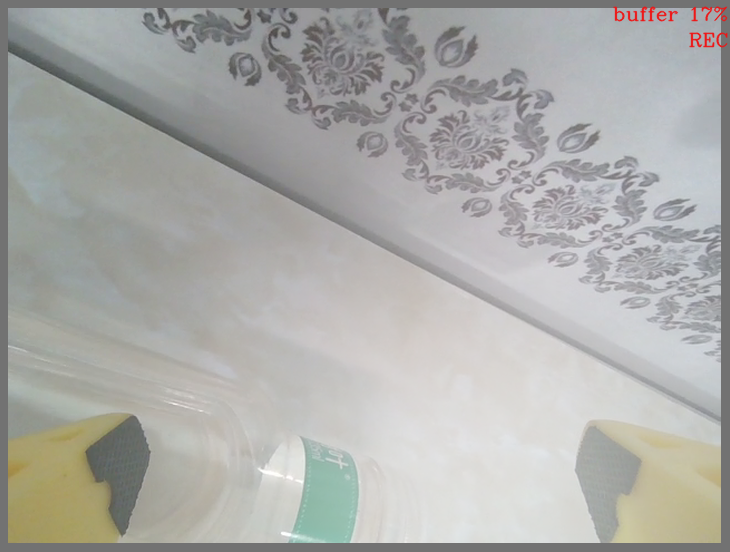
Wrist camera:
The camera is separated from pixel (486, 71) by 151 millimeters.
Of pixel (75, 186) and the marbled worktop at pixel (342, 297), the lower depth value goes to pixel (75, 186).
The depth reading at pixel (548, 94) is 153 millimeters.
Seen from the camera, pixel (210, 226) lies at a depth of 190 millimeters.
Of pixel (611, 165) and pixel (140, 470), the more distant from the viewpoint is pixel (611, 165).
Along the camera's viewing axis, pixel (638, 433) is 82 millimeters out.
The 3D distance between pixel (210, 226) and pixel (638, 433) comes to 167 millimeters.
